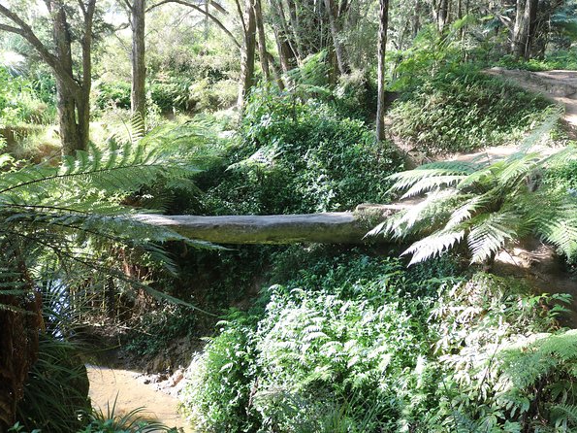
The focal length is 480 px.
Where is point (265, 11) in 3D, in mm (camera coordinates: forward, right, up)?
(14101, -676, 5985)

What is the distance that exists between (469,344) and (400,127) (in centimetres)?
474

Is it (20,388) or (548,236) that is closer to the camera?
(20,388)

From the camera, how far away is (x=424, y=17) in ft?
59.1

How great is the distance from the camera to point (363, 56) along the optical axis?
30.7ft

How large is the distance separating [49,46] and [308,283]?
7.29m

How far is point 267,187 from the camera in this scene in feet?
24.4

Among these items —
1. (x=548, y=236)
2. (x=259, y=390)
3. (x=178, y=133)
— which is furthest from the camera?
(x=178, y=133)

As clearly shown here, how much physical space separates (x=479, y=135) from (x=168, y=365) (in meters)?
5.75

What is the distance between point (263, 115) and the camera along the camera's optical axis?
8687 millimetres

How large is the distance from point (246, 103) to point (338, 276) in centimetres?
516

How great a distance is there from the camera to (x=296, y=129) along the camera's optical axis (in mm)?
8132

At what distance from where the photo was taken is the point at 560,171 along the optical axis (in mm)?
5639

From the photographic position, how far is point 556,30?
50.4 feet

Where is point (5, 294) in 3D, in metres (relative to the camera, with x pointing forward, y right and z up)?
(2.36, -1.36, -0.38)

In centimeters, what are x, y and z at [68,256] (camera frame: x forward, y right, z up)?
(225, -102, -19)

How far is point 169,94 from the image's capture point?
1682 centimetres

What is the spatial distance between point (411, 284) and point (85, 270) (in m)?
3.61

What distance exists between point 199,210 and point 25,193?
5.03m

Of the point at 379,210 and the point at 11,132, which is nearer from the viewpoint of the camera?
the point at 379,210

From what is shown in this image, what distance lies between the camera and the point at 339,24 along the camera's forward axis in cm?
1030

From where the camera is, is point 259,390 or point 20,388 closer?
point 20,388

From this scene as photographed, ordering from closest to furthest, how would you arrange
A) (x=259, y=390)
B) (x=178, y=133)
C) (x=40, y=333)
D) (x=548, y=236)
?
(x=40, y=333) < (x=548, y=236) < (x=259, y=390) < (x=178, y=133)
